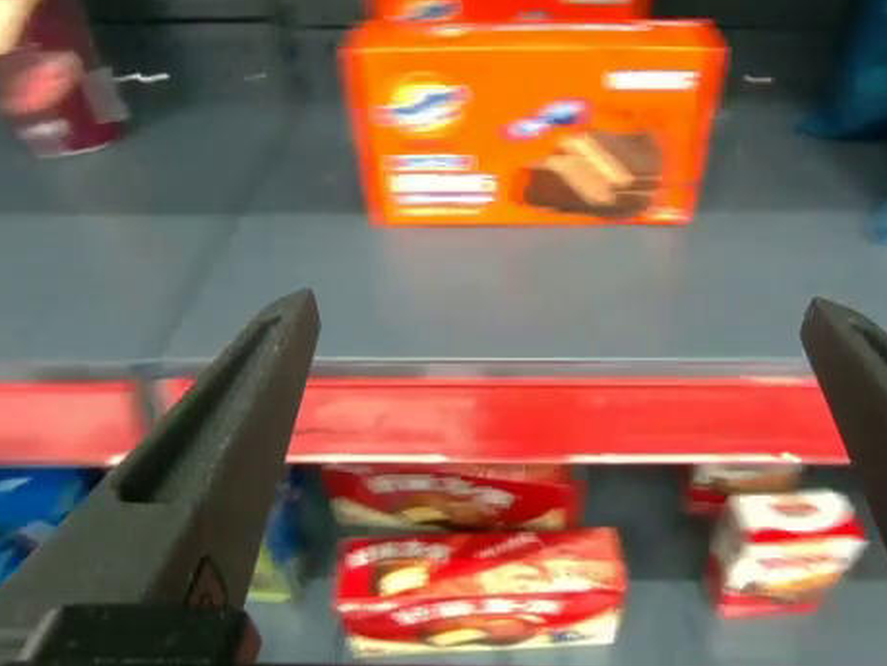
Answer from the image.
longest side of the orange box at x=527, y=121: 7.1 inches
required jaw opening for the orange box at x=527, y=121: 4.0 inches
